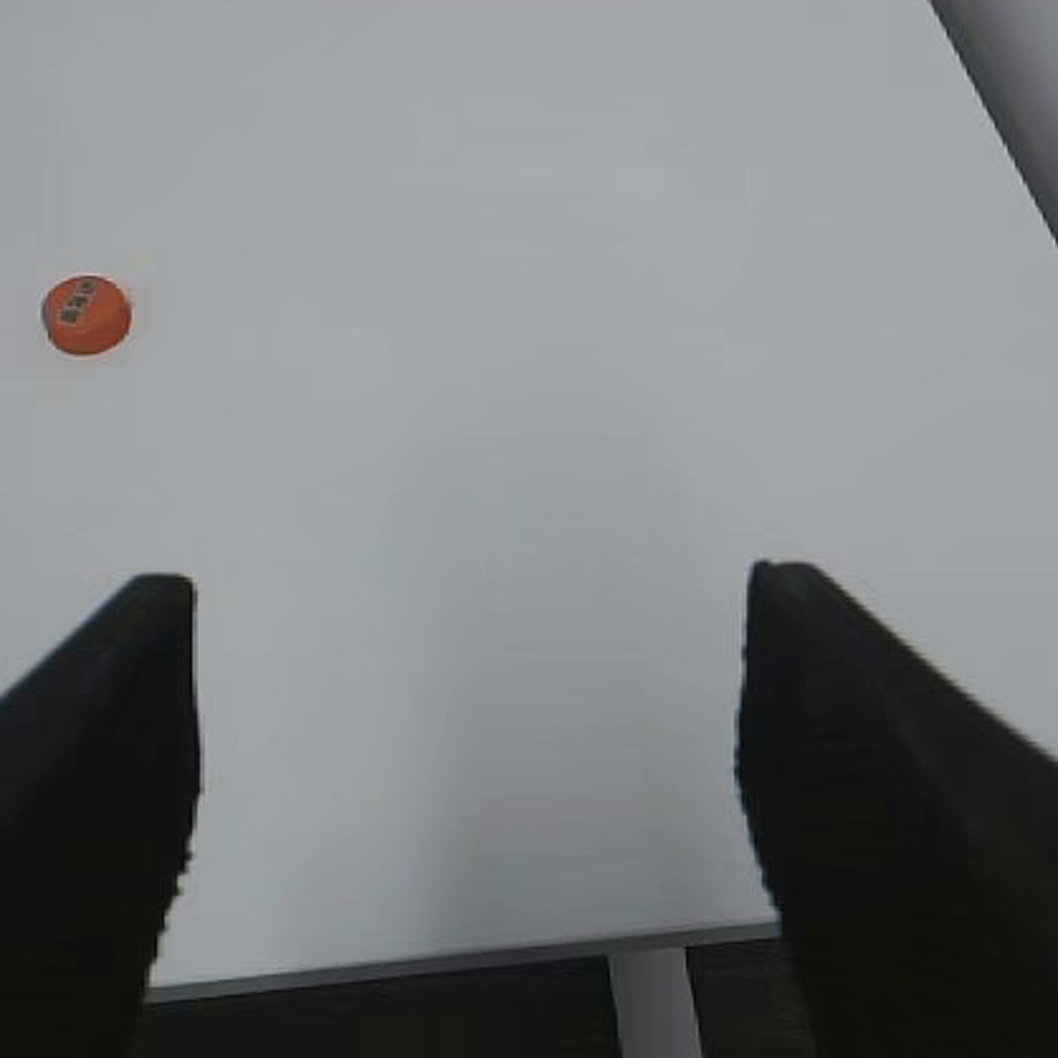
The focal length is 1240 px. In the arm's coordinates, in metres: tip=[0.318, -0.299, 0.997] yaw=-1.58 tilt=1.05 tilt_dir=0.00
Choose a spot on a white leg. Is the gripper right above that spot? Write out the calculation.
White leg: at (646, 995)
Going straight down, the gripper lands: below the picture
Offset right in the picture: about 0.049 m
Offset up in the picture: about 0.021 m
Picture right, in the arm's axes = (cos(yaw), sin(yaw)) = (cos(-1.58), sin(-1.58)) = (-0.009, -1.000)
Picture up, in the arm's axes = (-sin(yaw), cos(yaw)) = (1.000, -0.009)
Move = offset right * picture right + offset up * picture up = 0.049 * (-0.009, -1.000) + 0.021 * (1.000, -0.009) = (0.021, -0.049) m
Target = tip + move = (0.318, -0.299) + (0.021, -0.049) = (0.339, -0.348) m
Length of the move = sqrt(0.021^2 + (-0.049)^2) = 0.053 m
Lined up (within 0.02 m)? 0.053 >= 0.02, so no
